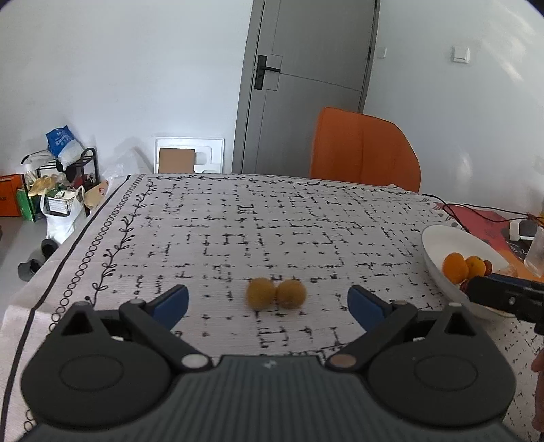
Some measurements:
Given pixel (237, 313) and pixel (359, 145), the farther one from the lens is pixel (359, 145).
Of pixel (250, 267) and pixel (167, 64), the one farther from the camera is pixel (167, 64).
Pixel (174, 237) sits 29.1 centimeters from the camera.
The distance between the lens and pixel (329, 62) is 141.7 centimeters.
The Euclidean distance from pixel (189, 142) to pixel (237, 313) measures 155.0 centimeters.
